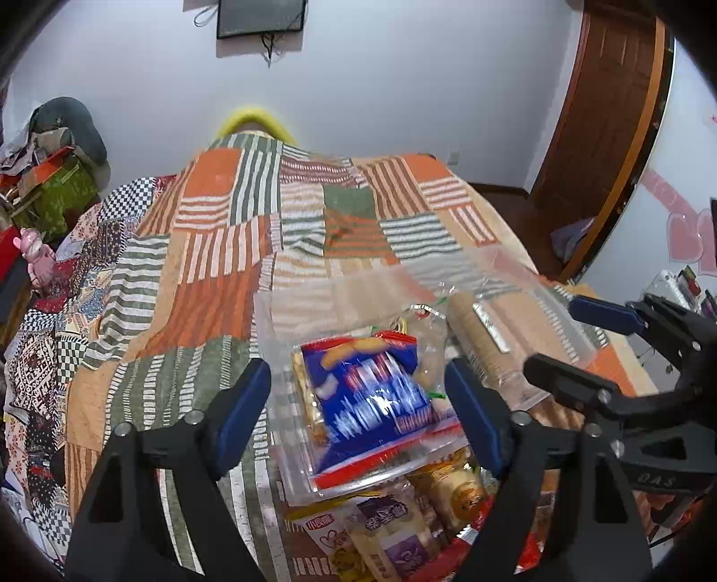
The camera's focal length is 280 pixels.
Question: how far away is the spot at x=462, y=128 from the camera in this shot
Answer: 1.459 m

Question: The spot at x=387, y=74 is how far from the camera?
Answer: 1.114 m

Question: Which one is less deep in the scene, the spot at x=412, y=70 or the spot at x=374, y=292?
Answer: the spot at x=374, y=292

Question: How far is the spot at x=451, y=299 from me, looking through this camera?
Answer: 0.263 m

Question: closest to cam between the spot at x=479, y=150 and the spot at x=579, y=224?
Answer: the spot at x=579, y=224

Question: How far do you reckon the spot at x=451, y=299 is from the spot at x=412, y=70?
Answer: 1.472 m

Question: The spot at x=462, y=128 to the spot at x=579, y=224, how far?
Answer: 0.962 m

